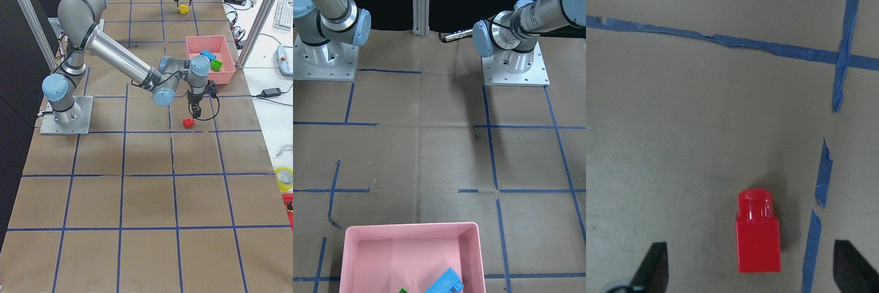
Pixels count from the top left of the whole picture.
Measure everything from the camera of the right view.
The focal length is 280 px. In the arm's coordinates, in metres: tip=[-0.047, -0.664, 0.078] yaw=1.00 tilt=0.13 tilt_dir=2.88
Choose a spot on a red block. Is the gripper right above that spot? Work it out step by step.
Red block: pixel (757, 238)
Where the gripper would land: (747, 227)
Error right in the picture: about 0.008 m
Error up in the picture: about -0.008 m
Picture right, in the arm's axes = (cos(yaw), sin(yaw)) = (cos(1.00), sin(1.00)) = (0.540, 0.841)
Picture up, in the arm's axes = (-sin(yaw), cos(yaw)) = (-0.841, 0.540)
Move = error right * picture right + error up * picture up = 0.008 * (0.540, 0.841) + (-0.008) * (-0.841, 0.540) = (0.011, 0.002) m
Goal = tip + move = (-0.047, -0.664) + (0.011, 0.002) = (-0.036, -0.662) m
Distance to move = sqrt(0.011^2 + 0.002^2) = 0.011 m
Lined up (within 0.02 m)? 0.011 < 0.02, so yes
